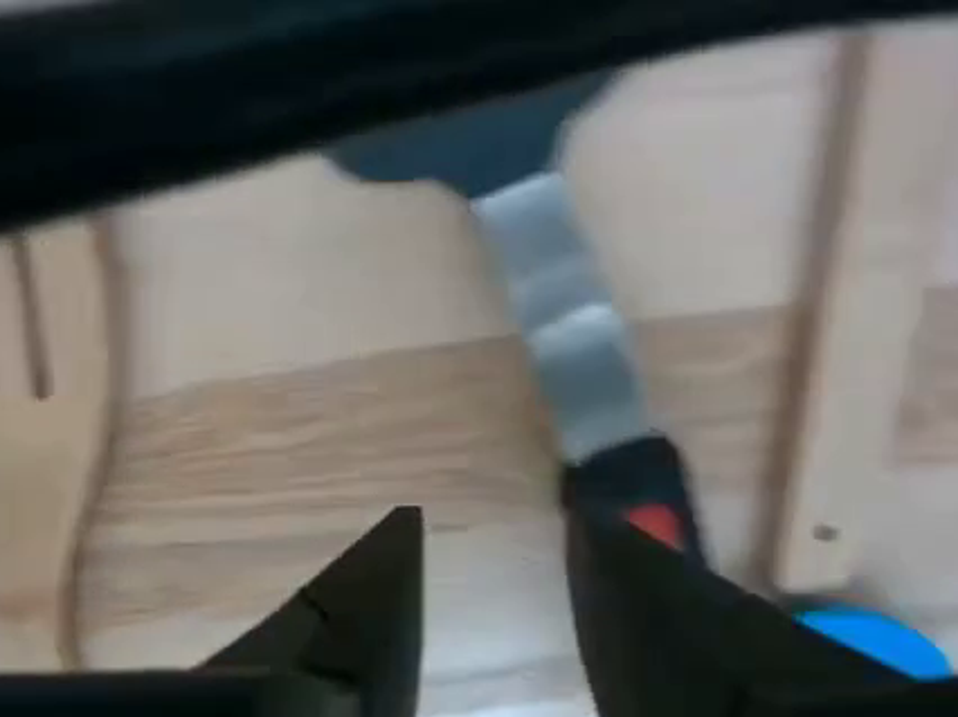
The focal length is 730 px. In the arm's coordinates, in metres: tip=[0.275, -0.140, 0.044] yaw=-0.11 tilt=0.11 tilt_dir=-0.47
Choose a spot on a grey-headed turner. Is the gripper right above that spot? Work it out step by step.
Grey-headed turner: at (549, 315)
Spot straight below the gripper: (456, 400)
Error right in the picture ≈ 0.014 m
Error up in the picture ≈ 0.024 m
Picture right, in the arm's axes = (cos(yaw), sin(yaw)) = (cos(-0.11), sin(-0.11)) = (0.994, -0.110)
Picture up, in the arm's axes = (-sin(yaw), cos(yaw)) = (0.110, 0.994)
Move = error right * picture right + error up * picture up = 0.014 * (0.994, -0.110) + 0.024 * (0.110, 0.994) = (0.017, 0.022) m
Target = tip + move = (0.275, -0.140) + (0.017, 0.022) = (0.292, -0.118) m
Length of the move = sqrt(0.017^2 + 0.022^2) = 0.028 m
Lined up (within 0.02 m)? 0.028 >= 0.02, so no
